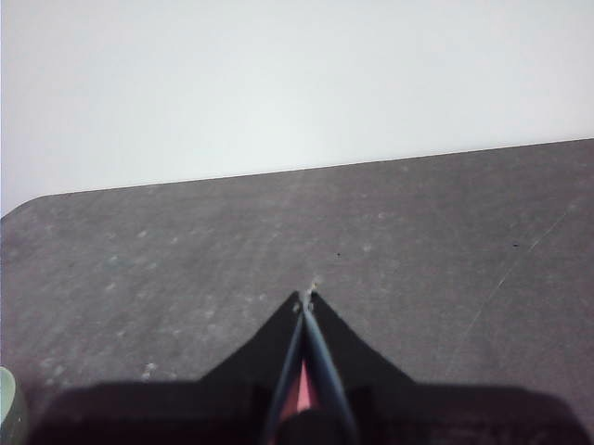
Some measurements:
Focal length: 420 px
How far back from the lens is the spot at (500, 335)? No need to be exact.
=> 420 mm
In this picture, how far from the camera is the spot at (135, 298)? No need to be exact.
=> 585 mm
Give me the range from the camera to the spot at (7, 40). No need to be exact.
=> 788 mm
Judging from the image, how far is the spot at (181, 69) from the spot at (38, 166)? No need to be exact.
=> 429 mm
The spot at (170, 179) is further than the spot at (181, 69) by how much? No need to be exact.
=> 130 mm
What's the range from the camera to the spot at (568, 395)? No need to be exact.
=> 355 mm
